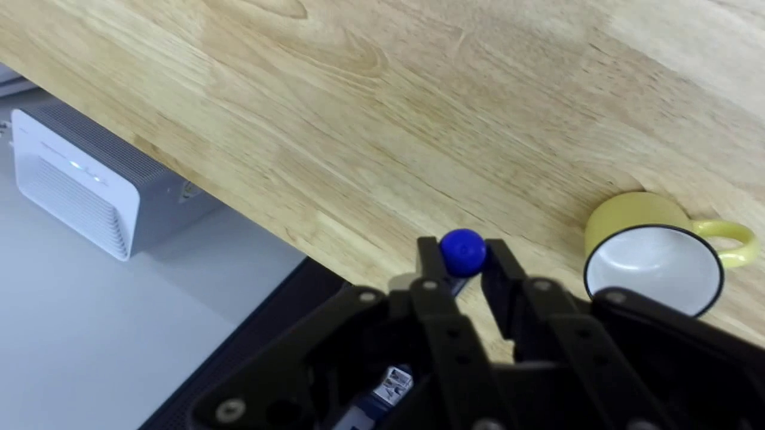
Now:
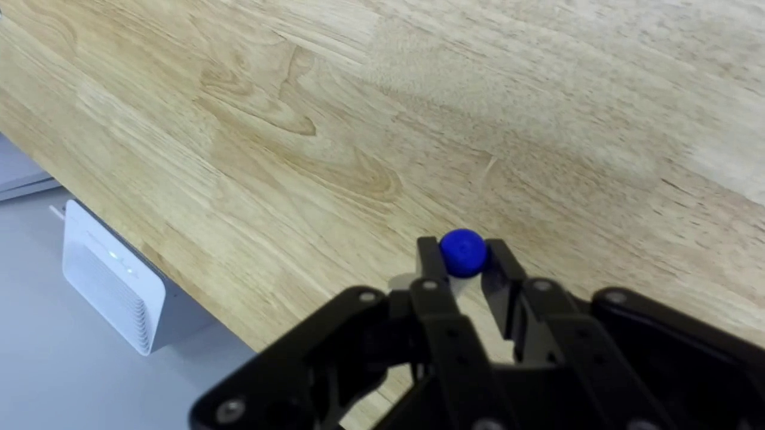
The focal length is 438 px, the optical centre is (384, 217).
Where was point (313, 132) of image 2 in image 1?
[304, 15]
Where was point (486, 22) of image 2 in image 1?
out of view
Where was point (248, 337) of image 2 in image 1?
[250, 212]
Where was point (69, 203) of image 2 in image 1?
[15, 114]
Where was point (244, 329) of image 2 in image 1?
[246, 206]
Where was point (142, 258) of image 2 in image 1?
[113, 163]
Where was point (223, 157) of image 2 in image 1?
[215, 45]
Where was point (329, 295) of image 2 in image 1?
[323, 164]
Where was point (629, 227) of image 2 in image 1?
[565, 84]
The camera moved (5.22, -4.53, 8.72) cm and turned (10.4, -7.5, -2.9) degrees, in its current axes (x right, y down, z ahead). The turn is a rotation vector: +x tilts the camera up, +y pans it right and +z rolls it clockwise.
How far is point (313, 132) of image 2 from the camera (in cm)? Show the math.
Match in image 1: (304, 15)
Lens distortion: small
Without the rotation = (304, 15) rotated by (-10.4, 7.5, 2.9) degrees = (373, 105)
Disparity in x = 373 - 313 = 60 px
Pixels from centre = 373 - 384 = -11 px
Depth = (focal length * move right - pixels from centre * move ahead) / disparity = (438 * 5.22 - (-11) * 8.72) / 60 = (2286.36 - (-95.92)) / 60 = 2382.28 / 60 = 39.7 cm
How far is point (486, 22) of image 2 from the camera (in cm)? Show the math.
Match in image 1: out of view, so can't triangulate
Estimated depth ~ 30.3 cm
